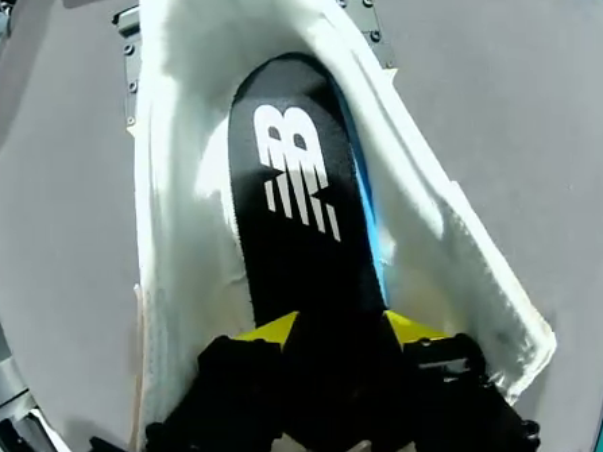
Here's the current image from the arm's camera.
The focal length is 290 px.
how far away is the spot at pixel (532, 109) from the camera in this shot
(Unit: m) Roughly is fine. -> 0.15
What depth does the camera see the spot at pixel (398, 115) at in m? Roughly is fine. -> 0.07
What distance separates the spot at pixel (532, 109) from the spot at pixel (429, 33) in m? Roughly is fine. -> 0.10
